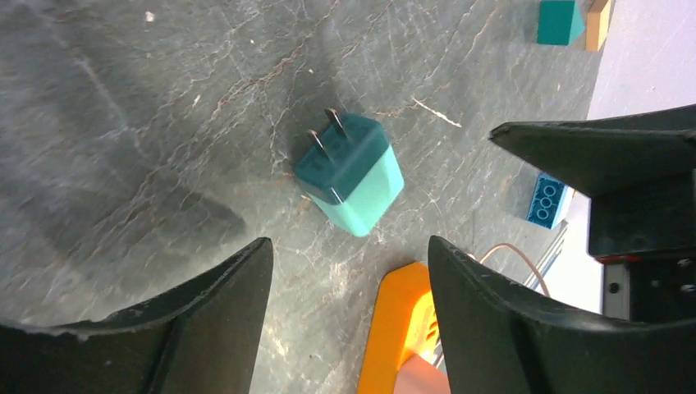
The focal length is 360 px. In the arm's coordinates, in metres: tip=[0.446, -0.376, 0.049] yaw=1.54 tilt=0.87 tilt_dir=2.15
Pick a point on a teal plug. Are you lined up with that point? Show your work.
Teal plug: at (349, 176)
Going straight down, the gripper lands at: (296, 214)
Error right in the image ≈ 0.009 m
Error up in the image ≈ 0.025 m
Image right, in the arm's axes = (cos(yaw), sin(yaw)) = (cos(1.54), sin(1.54)) = (0.031, 1.000)
Image up, in the arm's axes = (-sin(yaw), cos(yaw)) = (-1.000, 0.031)
Move = error right · image right + error up · image up = 0.009 · (0.031, 1.000) + 0.025 · (-1.000, 0.031) = (-0.025, 0.010) m
New position = tip + move = (0.446, -0.376) + (-0.025, 0.010) = (0.421, -0.366) m
Length of the move = √((-0.025)² + 0.010²) = 0.027 m
Lined up (within 0.02 m)? 0.027 ≥ 0.02, so no
